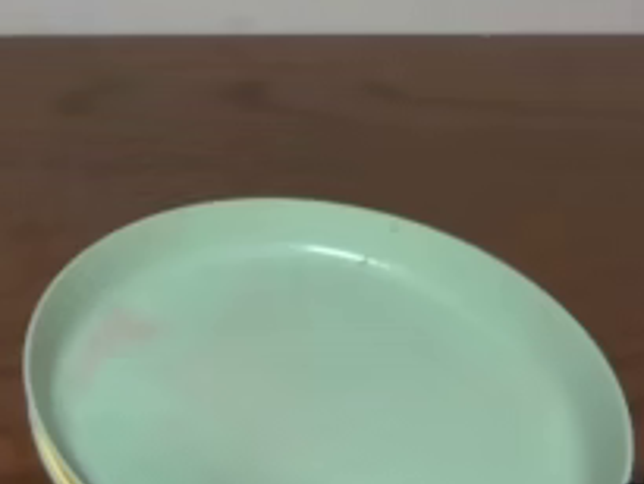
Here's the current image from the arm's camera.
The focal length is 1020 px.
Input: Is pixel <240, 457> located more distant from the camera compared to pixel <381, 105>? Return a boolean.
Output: false
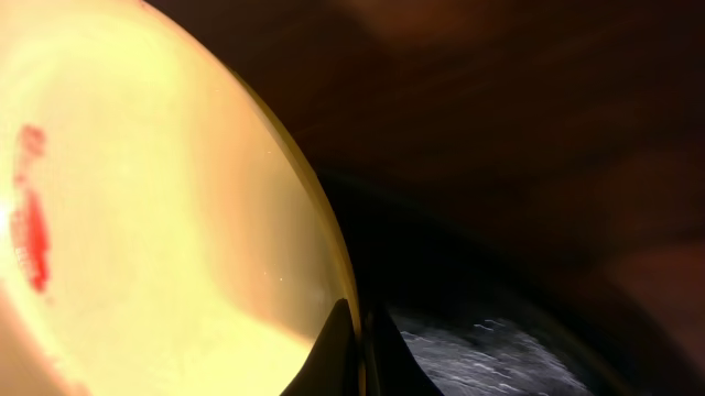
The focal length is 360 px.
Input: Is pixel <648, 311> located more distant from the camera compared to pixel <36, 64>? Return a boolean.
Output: false
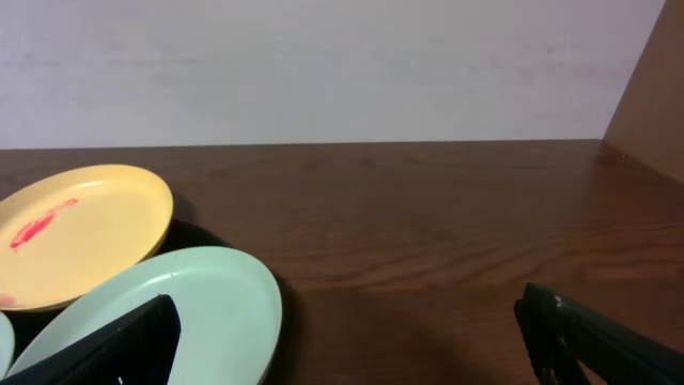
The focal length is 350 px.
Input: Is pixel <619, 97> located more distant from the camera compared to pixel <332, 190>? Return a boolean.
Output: true
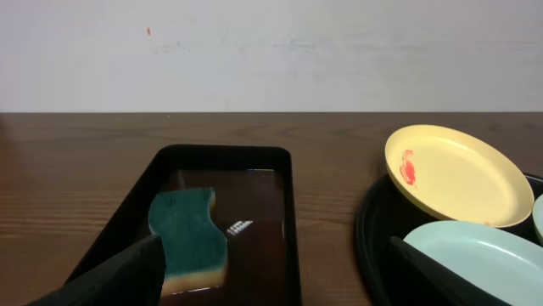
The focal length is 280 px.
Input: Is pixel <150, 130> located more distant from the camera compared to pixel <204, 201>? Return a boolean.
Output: true
